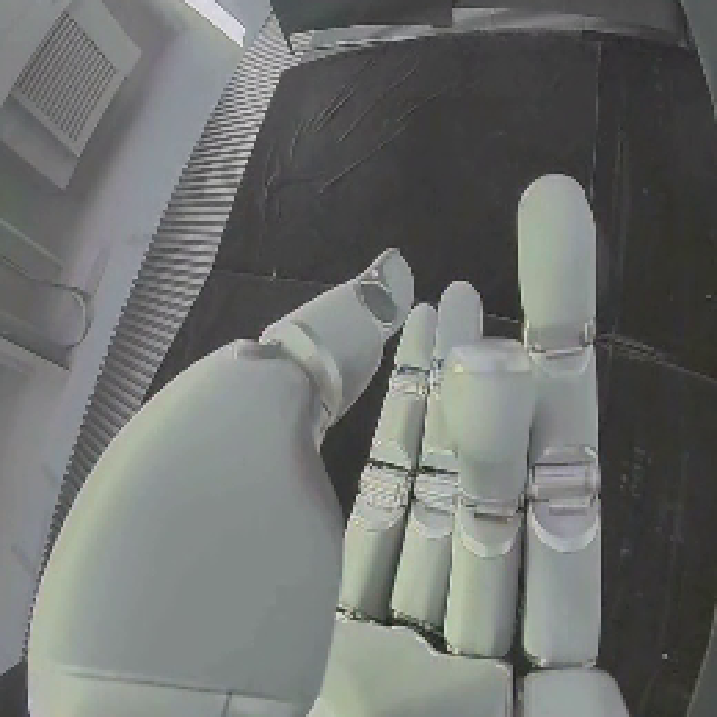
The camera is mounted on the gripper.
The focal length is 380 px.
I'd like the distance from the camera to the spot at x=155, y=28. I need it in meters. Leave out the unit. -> 1.65
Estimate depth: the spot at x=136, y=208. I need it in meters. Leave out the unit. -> 1.60
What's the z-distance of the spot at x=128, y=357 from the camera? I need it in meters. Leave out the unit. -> 1.31
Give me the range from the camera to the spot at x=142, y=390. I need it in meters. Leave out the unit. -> 1.20
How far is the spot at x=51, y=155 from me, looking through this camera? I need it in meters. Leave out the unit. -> 1.34
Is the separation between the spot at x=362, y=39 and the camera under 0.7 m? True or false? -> false
